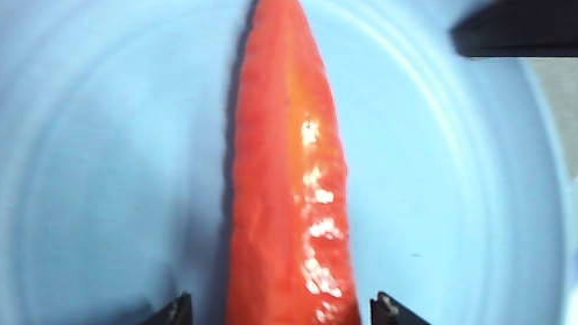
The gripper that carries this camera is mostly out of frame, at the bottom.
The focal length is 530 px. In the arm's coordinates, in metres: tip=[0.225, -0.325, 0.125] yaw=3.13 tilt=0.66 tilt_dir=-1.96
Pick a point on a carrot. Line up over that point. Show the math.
Carrot: pixel (293, 217)
Where the gripper would land: (283, 311)
Offset right in the image ~ -0.001 m
Offset up in the image ~ 0.021 m
Image right, in the arm's axes = (cos(yaw), sin(yaw)) = (cos(3.13), sin(3.13)) = (-1.000, 0.012)
Image up, in the arm's axes = (-sin(yaw), cos(yaw)) = (-0.012, -1.000)
Move = offset right * image right + offset up * image up = -0.001 * (-1.000, 0.012) + 0.021 * (-0.012, -1.000) = (0.001, -0.021) m
Target = tip + move = (0.225, -0.325) + (0.001, -0.021) = (0.226, -0.346) m
Distance to move = sqrt(0.001**2 + (-0.021)**2) = 0.021 m
Lined up to begin with (within 0.02 m)? 0.021 >= 0.02, so no
